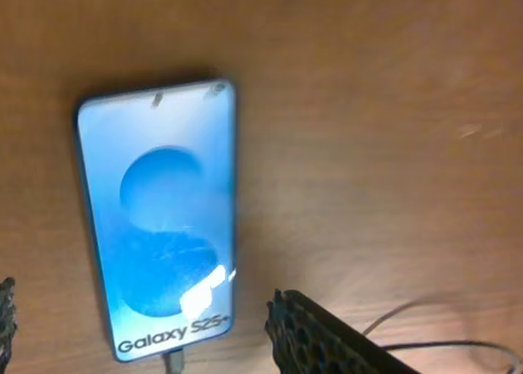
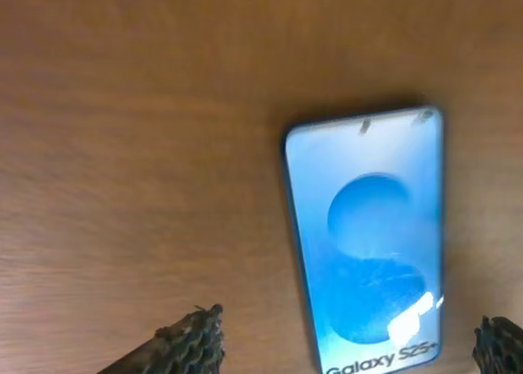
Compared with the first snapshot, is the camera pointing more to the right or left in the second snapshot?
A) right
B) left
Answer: B
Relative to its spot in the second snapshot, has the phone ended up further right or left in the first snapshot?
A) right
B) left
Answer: B
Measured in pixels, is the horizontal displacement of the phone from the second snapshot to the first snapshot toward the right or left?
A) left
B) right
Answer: A
